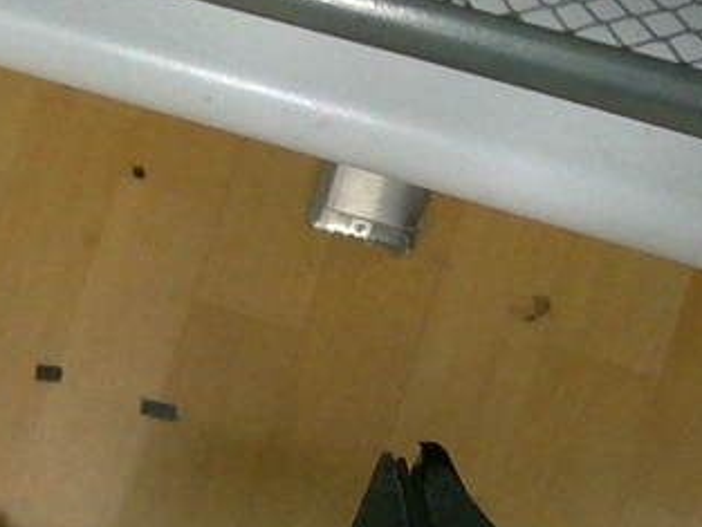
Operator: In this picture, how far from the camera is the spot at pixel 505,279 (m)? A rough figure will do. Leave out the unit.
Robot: 0.93
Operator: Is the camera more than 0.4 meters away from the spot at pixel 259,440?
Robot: Yes
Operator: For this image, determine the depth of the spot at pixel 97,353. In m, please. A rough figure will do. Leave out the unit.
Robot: 0.94
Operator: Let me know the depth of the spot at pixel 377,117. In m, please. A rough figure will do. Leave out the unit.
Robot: 0.20
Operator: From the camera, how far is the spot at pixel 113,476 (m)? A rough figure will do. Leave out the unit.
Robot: 0.94
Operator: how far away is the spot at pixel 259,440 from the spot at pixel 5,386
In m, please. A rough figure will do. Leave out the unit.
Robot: 0.28
